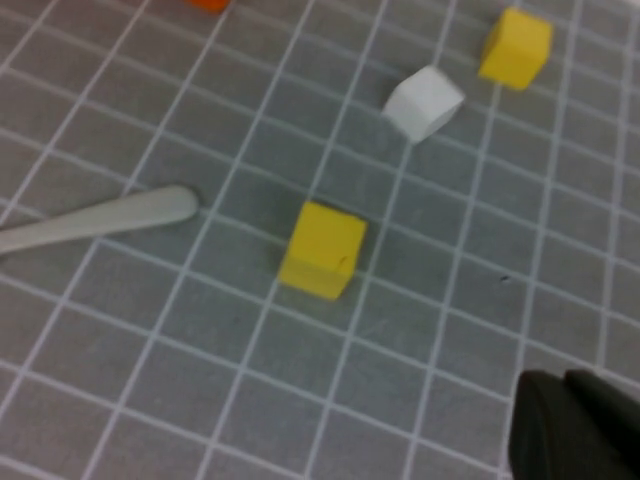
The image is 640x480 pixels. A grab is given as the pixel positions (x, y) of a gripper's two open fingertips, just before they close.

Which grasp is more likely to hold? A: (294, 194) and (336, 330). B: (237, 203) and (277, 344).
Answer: A

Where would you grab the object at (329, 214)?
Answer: [[267, 241], [364, 276]]

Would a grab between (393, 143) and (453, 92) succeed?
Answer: Yes

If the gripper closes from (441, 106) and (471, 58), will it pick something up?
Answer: No

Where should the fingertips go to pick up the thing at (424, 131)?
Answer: [[373, 74], [447, 161]]

